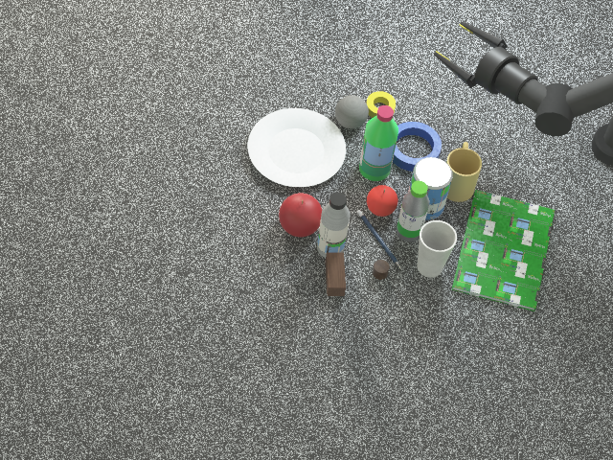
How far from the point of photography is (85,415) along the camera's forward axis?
2287 mm

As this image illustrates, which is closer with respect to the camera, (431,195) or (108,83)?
(431,195)

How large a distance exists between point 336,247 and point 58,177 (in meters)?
0.56

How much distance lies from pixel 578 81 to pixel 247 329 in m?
0.92

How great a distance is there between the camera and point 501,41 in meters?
2.50

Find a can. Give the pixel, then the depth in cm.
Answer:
(435,183), 247.4 cm

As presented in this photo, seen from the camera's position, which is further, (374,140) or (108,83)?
(108,83)

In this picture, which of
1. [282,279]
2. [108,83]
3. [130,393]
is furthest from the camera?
[108,83]

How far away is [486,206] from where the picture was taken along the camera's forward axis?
2.58 metres

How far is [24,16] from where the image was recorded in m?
2.77

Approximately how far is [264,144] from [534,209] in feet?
1.78

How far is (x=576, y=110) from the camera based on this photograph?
2389mm

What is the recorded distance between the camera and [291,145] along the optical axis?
2633 millimetres

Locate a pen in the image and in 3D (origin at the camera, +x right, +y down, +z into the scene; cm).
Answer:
(378, 238), at (13.7, 1.5, 252.1)

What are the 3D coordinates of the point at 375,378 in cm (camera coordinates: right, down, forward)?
(12.3, 26.3, 236.6)

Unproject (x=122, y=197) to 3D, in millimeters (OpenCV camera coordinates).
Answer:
(-352, -61, 2541)

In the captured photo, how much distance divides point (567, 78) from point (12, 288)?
3.991 ft

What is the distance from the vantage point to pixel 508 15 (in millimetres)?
2871

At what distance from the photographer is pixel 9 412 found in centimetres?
228.0
